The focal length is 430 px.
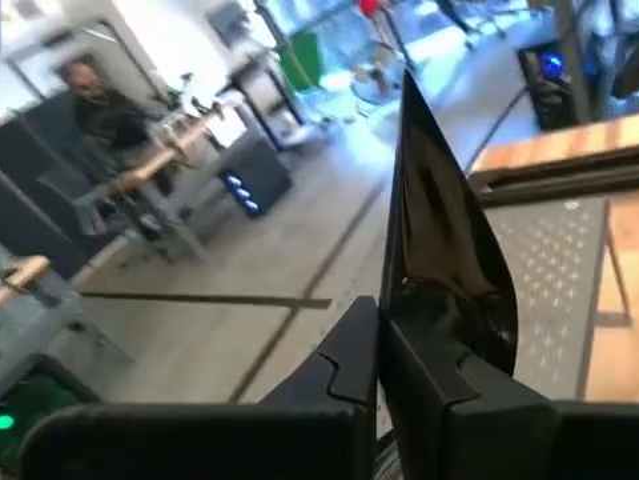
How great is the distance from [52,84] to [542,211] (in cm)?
448.5

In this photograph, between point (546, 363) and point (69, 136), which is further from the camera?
point (69, 136)

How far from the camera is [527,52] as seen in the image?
7.041 ft

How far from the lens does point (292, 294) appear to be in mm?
2333

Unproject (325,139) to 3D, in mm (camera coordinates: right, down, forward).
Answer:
(63, -989, 4268)

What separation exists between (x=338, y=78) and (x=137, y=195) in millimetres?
2238

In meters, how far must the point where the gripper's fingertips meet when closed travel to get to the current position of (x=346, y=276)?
2.090

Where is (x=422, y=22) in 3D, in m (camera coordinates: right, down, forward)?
(1.024, -2.155, 4.221)

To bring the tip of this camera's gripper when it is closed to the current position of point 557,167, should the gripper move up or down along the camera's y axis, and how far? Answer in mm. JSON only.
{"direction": "up", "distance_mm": 121}

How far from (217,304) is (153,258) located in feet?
5.559

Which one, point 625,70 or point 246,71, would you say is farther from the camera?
point 246,71

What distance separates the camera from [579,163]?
1.853 feet

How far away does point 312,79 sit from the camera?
14.474 feet

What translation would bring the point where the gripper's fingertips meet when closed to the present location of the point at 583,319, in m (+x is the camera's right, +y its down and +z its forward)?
(0.146, 0.028, 0.144)

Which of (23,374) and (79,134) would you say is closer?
(23,374)

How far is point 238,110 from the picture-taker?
13.002 feet

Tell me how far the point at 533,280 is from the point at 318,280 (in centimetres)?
202.2

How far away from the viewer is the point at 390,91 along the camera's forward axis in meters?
4.186

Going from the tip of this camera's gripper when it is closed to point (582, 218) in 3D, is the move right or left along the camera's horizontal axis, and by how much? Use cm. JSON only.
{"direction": "right", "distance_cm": 18.5}

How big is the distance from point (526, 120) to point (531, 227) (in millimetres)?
2511

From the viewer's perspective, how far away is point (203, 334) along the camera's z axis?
8.201 ft

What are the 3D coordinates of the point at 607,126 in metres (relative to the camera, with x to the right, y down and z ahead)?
(0.433, -0.171, 0.622)

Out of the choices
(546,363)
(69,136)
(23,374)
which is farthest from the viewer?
(69,136)

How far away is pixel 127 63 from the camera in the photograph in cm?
394.5

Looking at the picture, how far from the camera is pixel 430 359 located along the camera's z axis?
7.1 cm

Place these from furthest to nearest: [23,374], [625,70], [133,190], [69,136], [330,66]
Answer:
[330,66], [69,136], [133,190], [23,374], [625,70]

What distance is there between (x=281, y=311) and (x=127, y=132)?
7.295ft
